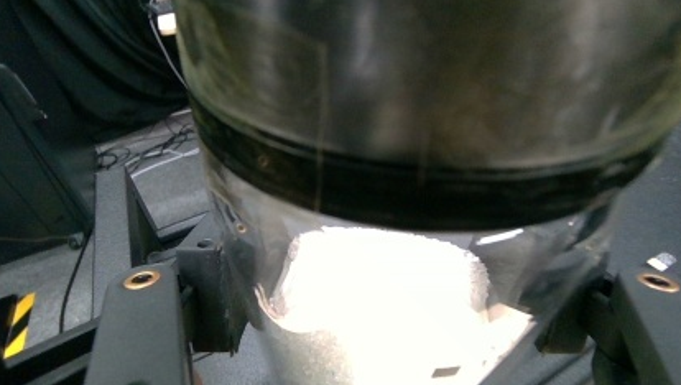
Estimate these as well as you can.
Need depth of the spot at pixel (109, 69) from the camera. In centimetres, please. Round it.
171 cm
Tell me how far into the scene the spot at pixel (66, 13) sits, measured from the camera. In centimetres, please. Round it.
157 cm
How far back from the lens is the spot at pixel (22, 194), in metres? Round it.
1.25 m
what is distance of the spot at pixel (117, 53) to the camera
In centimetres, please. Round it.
172 cm
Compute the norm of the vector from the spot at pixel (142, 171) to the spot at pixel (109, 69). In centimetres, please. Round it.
51 cm
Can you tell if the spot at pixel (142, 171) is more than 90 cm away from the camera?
Yes
